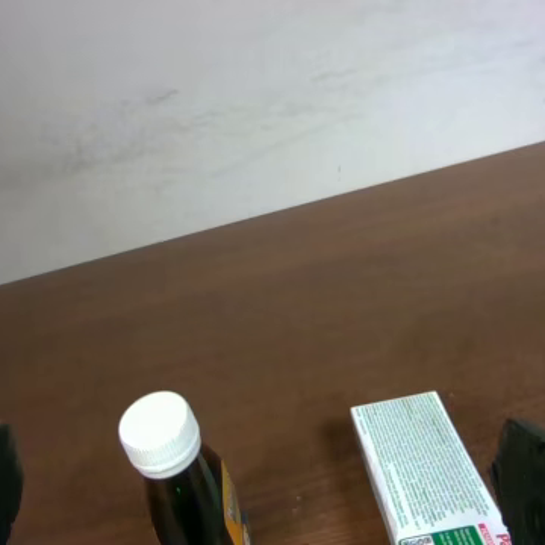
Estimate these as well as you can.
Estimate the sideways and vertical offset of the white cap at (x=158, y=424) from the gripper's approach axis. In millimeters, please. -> left: 36; down: 52
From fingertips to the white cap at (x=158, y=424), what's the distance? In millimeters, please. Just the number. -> 88
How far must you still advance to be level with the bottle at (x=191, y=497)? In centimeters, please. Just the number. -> 6
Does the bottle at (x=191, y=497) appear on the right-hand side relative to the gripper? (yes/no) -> no
